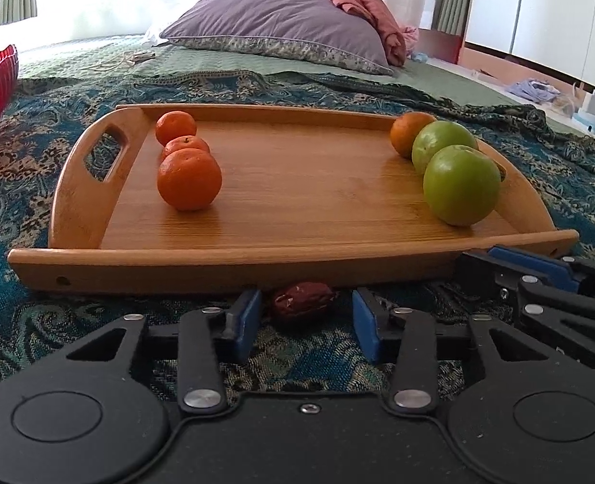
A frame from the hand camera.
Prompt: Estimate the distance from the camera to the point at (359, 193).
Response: Maybe 10.4 in.

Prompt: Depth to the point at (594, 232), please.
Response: Around 9.6 in.

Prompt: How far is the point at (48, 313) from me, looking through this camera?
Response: It's roughly 5.5 in from the lens.

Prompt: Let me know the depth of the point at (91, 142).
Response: Estimated at 8.7 in.

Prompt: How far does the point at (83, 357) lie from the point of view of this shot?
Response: 3.0 in or so.

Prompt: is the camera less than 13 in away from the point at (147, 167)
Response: Yes

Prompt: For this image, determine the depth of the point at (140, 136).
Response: About 11.7 in from the camera.

